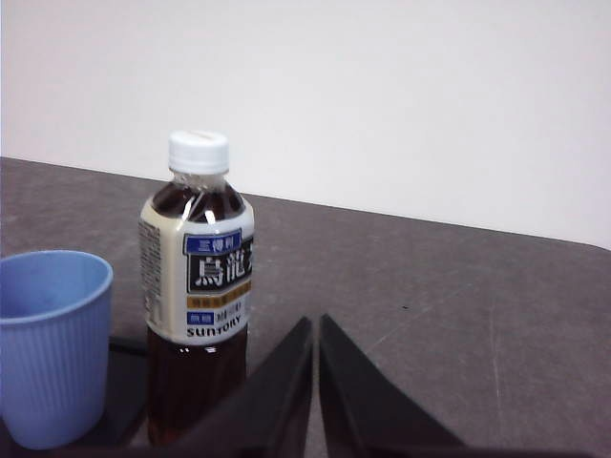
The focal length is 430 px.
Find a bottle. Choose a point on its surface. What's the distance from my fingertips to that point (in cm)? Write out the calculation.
Where the fingertips would meet: pixel (316, 330), depth ≈ 12.3 cm
Bottle: pixel (196, 228), depth ≈ 21.4 cm
Forward = object depth - fingertip depth = 21.4 - 12.3 = 9.1 cm
Right of the fingertips ≈ -5.9 cm
Down from the fingertips ≈ -2.9 cm
Straight-line distance = √(forward² + right² + down²) = √(9.1² + (-5.9)² + (-2.9)²) = 11.2 cm
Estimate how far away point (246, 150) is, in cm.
71.0
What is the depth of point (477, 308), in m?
0.495
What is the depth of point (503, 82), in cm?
63.1
